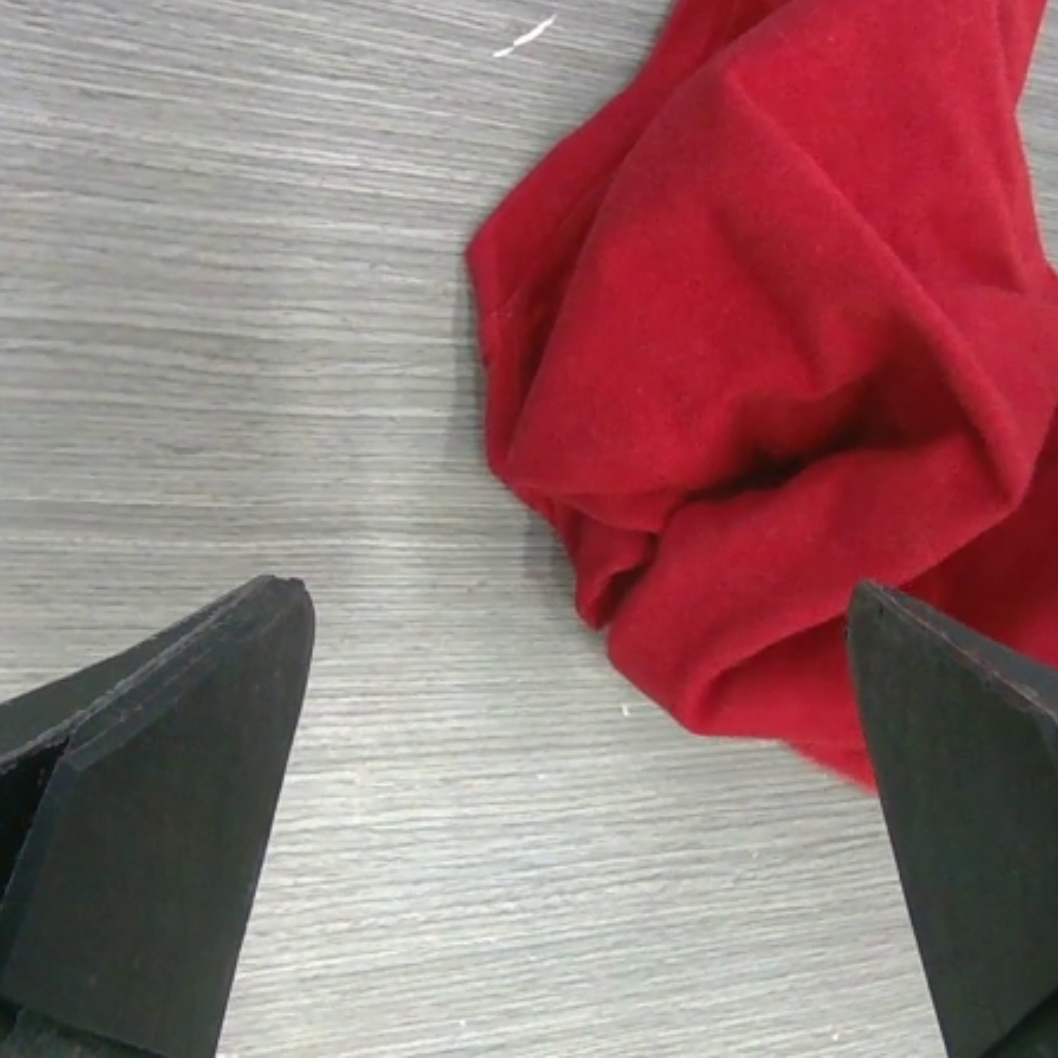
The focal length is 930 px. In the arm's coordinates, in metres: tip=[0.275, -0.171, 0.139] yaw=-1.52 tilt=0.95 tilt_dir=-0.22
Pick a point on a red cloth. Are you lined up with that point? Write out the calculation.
Red cloth: at (794, 360)
Where the gripper would land if lowered vertically: (427, 569)
Gap right in the image ~ 0.075 m
Gap up in the image ~ 0.052 m
Image right, in the arm's axes = (cos(yaw), sin(yaw)) = (cos(-1.52), sin(-1.52)) = (0.051, -0.999)
Image up, in the arm's axes = (-sin(yaw), cos(yaw)) = (0.999, 0.051)
Move = gap right * image right + gap up * image up = 0.075 * (0.051, -0.999) + 0.052 * (0.999, 0.051) = (0.056, -0.072) m
New position = tip + move = (0.275, -0.171) + (0.056, -0.072) = (0.331, -0.243) m
Length of the move = sqrt(0.056**2 + (-0.072)**2) = 0.091 m
Lined up (within 0.02 m)? 0.091 >= 0.02, so no
